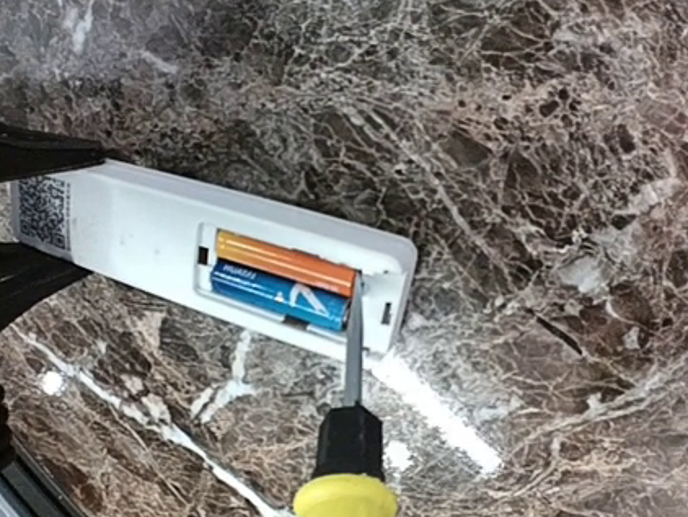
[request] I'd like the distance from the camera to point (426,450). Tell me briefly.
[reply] Roughly 175 millimetres from the viewpoint.
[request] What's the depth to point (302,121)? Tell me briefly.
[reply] 166 millimetres.
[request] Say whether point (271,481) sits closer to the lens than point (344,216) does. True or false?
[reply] False
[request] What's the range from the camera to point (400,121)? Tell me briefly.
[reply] 157 millimetres or so.
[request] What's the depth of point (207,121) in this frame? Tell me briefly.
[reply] It's 176 millimetres away.
